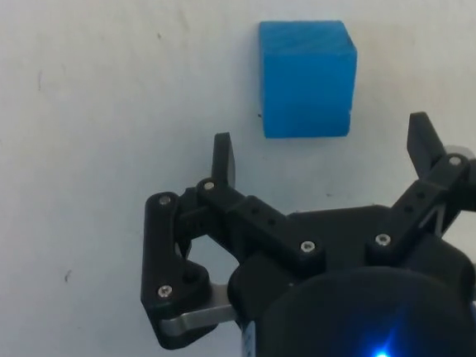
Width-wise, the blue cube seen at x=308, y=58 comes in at 49 mm.
